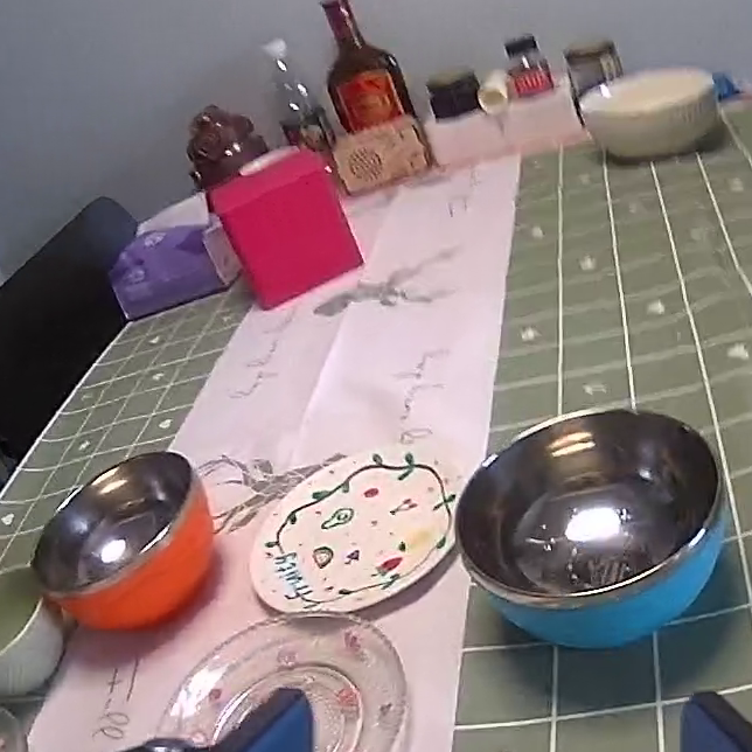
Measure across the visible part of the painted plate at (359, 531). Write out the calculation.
Real size ≈ 14.3 cm
Edge pixels: (261, 597), (451, 472)
Size in the image = √((451 − 261)² + (597 − 472)²) = 227 px
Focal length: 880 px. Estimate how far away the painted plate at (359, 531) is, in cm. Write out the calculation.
Distance from the camera = focal length × real size ÷ size in the image = 880 × 14.3 ÷ 227 = 55.4 cm
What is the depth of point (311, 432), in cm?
66.1
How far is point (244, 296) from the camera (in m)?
0.93
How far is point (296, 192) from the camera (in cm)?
82.1
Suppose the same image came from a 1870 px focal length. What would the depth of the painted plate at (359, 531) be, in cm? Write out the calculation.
Distance from the camera = focal length × real size ÷ size in the image = 1870 × 14.3 ÷ 227 = 117.8 cm
